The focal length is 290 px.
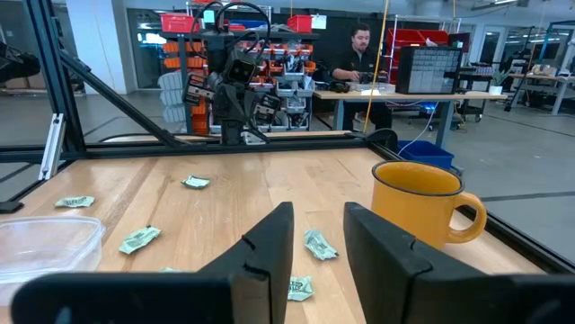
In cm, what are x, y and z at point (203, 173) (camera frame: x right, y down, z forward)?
(-17.9, 1.9, 60.4)

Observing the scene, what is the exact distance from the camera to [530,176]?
2.830m

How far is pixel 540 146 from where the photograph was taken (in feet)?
12.379

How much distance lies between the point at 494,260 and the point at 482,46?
18.297ft

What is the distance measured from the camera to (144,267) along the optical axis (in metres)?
0.336

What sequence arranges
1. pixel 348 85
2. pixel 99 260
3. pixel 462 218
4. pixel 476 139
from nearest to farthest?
pixel 99 260 → pixel 462 218 → pixel 348 85 → pixel 476 139

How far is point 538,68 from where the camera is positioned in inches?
178.63

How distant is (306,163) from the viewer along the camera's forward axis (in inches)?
26.33

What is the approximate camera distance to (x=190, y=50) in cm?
259.7

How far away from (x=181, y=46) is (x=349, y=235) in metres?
2.874

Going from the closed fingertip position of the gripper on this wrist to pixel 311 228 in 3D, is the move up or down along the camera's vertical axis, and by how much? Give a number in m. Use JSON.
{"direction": "down", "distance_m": 0.075}

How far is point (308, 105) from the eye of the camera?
2633 millimetres

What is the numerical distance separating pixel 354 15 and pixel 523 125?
3340mm

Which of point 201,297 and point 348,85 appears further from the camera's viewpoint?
point 348,85

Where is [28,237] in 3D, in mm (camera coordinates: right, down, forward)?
(-338, 95, 373)

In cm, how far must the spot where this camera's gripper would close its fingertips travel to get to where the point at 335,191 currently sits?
43.5

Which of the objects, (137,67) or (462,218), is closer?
(462,218)

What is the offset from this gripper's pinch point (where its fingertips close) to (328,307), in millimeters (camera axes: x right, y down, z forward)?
(29, 125, 181)

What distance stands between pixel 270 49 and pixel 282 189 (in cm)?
208.2

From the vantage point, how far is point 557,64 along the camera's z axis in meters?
4.483

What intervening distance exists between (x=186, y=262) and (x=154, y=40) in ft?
17.256

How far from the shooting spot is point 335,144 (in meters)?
0.783

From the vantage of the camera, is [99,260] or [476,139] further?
[476,139]

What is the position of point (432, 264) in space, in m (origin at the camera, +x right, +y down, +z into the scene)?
(0.031, 0.021, 0.061)

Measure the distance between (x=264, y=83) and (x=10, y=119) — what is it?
134.13 inches

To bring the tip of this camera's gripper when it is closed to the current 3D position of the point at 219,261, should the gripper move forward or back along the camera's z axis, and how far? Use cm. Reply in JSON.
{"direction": "back", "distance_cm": 4.6}

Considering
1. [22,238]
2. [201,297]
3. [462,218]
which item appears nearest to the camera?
[201,297]
